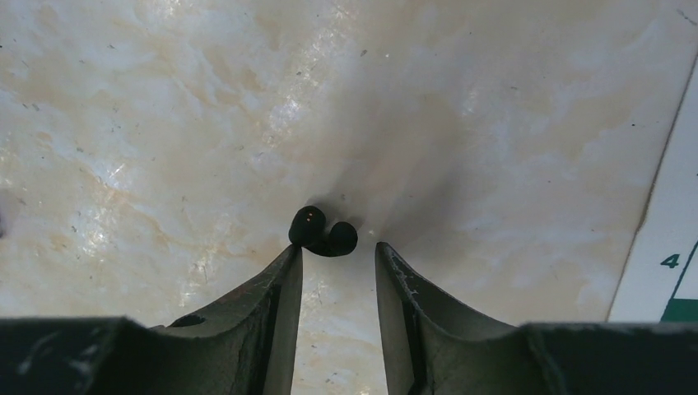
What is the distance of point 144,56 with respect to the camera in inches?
5.06

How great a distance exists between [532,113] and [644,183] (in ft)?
0.156

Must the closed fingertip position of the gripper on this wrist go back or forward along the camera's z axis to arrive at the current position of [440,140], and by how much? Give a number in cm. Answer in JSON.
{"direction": "back", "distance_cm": 2.3}

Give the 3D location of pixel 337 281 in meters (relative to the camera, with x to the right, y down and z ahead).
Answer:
(-0.006, 0.037, 0.163)

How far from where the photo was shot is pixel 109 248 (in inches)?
6.99

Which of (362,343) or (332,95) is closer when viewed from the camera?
(332,95)

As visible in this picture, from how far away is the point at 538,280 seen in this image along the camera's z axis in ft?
0.478

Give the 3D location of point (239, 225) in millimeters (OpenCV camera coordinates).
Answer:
(-49, 11, 157)

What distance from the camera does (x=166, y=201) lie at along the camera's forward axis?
15.7 cm

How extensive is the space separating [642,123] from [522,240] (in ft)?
0.180

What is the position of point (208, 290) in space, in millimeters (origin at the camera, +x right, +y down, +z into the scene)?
(-71, 46, 180)

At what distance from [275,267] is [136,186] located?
0.089 meters

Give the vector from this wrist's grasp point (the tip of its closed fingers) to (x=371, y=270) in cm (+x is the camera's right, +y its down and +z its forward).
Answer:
(1.4, 1.0, 0.8)

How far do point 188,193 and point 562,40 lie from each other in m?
0.149

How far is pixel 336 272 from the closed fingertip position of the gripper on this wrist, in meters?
0.017

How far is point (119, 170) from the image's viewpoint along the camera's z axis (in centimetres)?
15.4

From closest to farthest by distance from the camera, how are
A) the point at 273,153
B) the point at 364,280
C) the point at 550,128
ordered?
1. the point at 550,128
2. the point at 273,153
3. the point at 364,280

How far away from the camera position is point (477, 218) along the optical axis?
137 mm

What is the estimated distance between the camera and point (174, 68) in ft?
0.424

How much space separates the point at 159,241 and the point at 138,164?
0.131 ft

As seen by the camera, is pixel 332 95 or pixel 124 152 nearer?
pixel 332 95

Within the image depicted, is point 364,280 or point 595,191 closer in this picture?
point 595,191

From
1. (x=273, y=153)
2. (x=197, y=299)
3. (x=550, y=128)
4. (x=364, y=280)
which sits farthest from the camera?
(x=197, y=299)

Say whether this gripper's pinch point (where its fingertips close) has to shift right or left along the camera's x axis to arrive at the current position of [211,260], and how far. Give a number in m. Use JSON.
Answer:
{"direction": "left", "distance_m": 0.062}

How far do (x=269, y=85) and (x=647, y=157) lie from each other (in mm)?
130

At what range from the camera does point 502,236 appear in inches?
5.48

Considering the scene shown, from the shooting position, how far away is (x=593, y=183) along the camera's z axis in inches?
4.87
